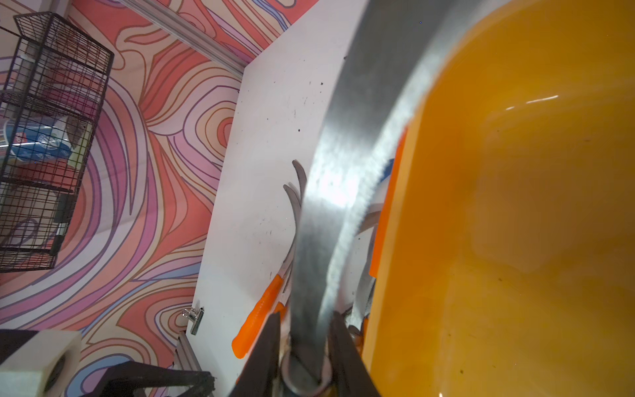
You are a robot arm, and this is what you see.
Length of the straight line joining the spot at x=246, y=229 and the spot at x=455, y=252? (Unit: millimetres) 361
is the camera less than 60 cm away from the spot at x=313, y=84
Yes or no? Yes
